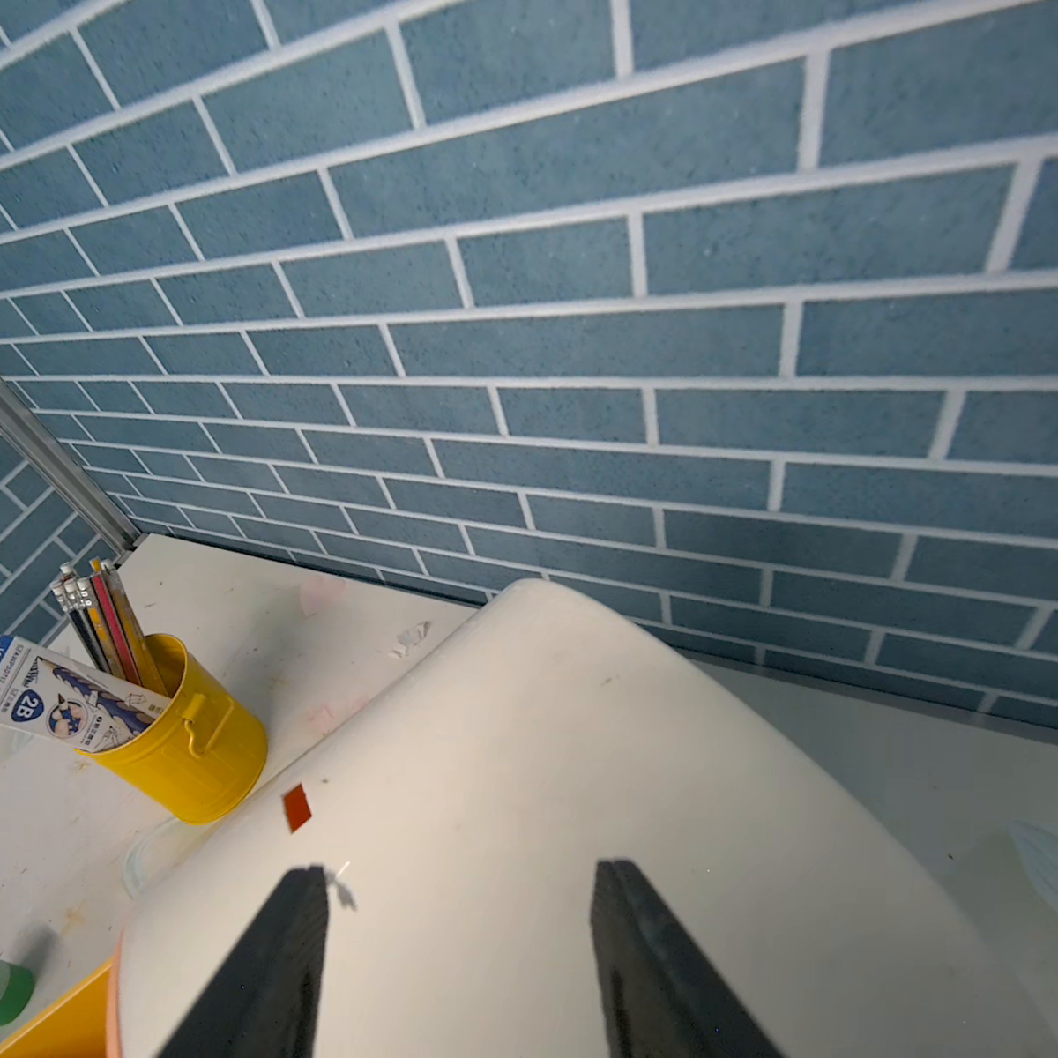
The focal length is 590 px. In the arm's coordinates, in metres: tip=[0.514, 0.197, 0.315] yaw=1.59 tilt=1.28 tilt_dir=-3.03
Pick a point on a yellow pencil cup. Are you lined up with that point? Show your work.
Yellow pencil cup: pixel (190, 762)
Going straight down, the gripper lands at: (511, 969)
Gap right in the picture ~ -0.260 m
Gap up in the picture ~ 0.172 m
Picture right, in the arm's axes = (cos(yaw), sin(yaw)) = (cos(1.59), sin(1.59)) = (-0.019, 1.000)
Picture up, in the arm's axes = (-sin(yaw), cos(yaw)) = (-1.000, -0.019)
Move = gap right * picture right + gap up * picture up = -0.260 * (-0.019, 1.000) + 0.172 * (-1.000, -0.019) = (-0.167, -0.263) m
Goal = tip + move = (0.514, 0.197) + (-0.167, -0.263) = (0.347, -0.066) m
Distance to move = sqrt((-0.167)**2 + (-0.263)**2) = 0.312 m
Lined up (within 0.02 m)? 0.312 >= 0.02, so no
